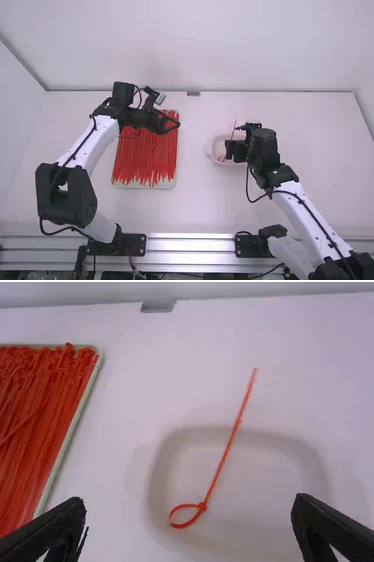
**Question:** Are the gripper fingertips closer than 3in to the bowl at (x=274, y=480)?
A. No B. Yes
**Answer:** A.

